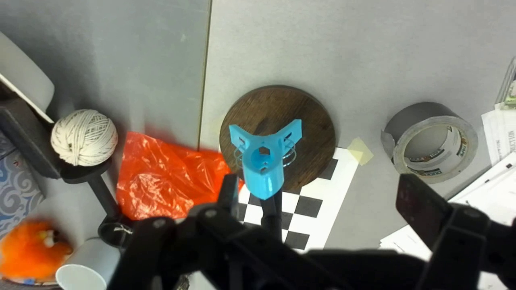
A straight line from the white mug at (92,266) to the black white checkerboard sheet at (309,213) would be 14.9 in long.
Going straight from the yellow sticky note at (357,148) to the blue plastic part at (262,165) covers 9.4 in.
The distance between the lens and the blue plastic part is 9.5 in.
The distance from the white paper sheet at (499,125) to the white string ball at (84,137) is 21.8 in.
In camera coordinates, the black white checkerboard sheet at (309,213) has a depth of 19.6 in.
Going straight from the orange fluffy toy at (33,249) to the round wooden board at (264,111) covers 18.7 in.
